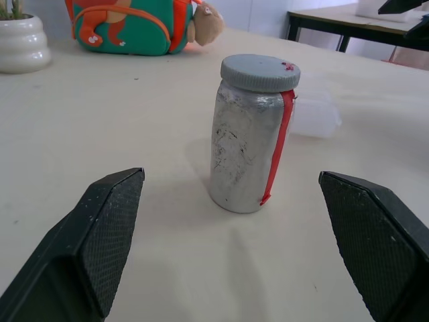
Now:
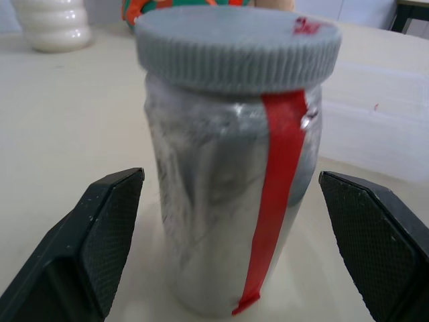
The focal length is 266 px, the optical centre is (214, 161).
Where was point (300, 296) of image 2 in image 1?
[291, 195]
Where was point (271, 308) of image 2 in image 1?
[280, 202]
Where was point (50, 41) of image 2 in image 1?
[14, 63]
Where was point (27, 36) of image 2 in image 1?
out of view
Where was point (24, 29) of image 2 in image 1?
out of view
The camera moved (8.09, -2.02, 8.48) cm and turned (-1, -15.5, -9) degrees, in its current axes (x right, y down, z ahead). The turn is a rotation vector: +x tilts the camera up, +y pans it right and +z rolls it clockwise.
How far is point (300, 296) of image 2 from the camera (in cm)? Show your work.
Same point in image 1: (291, 195)
Lens distortion: small
Without the rotation = (291, 195) rotated by (1, 15.5, 9) degrees = (370, 213)
Disparity in y = 213 − 296 = -83 px
Pixels from centre = 213 − 161 = 52 px
Depth = (focal length × move down − pixels from centre × move ahead) / disparity = (266 × (-2.02) − 52 × 8.48) / (-83) = (-537.32 − 440.96) / (-83) = -978.28 / (-83) = 11.8 cm
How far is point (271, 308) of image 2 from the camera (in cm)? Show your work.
Same point in image 1: (280, 202)
Lens distortion: small
Without the rotation = (280, 202) rotated by (1, 15.5, 9) degrees = (355, 218)
Disparity in y = 218 − 308 = -90 px
Pixels from centre = 218 − 161 = 57 px
Depth = (focal length × move down − pixels from centre × move ahead) / disparity = (266 × (-2.02) − 57 × 8.48) / (-90) = (-537.32 − 483.36) / (-90) = -1020.68 / (-90) = 11.3 cm
